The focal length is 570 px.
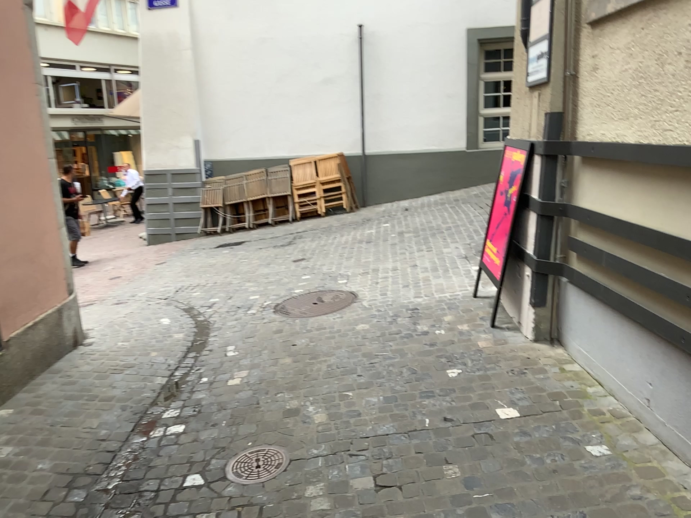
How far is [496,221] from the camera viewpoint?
12.7 feet

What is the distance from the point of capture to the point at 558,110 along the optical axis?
128 inches

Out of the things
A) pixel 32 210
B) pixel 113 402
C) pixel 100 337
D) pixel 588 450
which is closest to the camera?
pixel 588 450

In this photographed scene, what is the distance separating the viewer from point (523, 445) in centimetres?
252

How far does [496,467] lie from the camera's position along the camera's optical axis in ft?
7.86

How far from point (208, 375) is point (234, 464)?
1088 millimetres

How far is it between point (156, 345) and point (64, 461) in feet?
5.01

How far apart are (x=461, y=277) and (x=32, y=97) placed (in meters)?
3.48

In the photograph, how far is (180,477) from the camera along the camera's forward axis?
261cm

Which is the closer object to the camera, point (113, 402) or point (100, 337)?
point (113, 402)

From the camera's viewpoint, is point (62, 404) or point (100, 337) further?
point (100, 337)

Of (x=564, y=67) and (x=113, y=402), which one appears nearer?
(x=564, y=67)

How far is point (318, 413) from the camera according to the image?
3021 millimetres

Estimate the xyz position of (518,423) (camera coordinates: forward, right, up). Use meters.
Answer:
(2.68, 0.83, -0.77)

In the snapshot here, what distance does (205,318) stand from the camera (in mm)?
4820

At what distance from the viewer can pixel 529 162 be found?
3.38m

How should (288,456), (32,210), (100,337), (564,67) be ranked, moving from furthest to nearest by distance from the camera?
(100,337)
(32,210)
(564,67)
(288,456)

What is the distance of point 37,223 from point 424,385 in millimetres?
2813

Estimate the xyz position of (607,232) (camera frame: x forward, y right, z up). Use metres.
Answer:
(2.75, 1.28, 0.13)

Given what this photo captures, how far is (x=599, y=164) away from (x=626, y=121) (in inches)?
11.8

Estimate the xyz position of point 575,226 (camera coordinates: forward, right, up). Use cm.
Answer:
(304, 125, 17)

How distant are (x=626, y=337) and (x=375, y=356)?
4.90ft

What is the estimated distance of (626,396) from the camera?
104 inches
